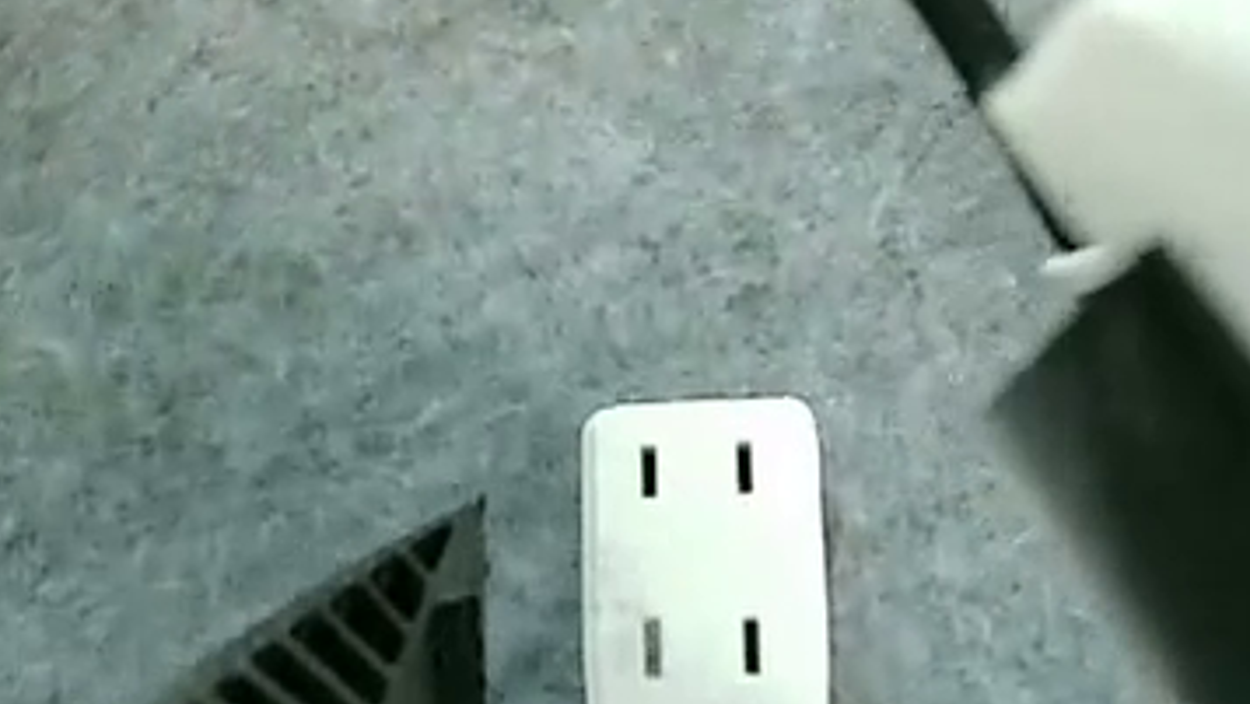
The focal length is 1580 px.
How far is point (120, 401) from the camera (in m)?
0.241
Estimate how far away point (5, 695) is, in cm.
22.4
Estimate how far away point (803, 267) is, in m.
0.226
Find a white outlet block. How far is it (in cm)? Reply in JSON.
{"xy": [698, 607], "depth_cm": 18.9}
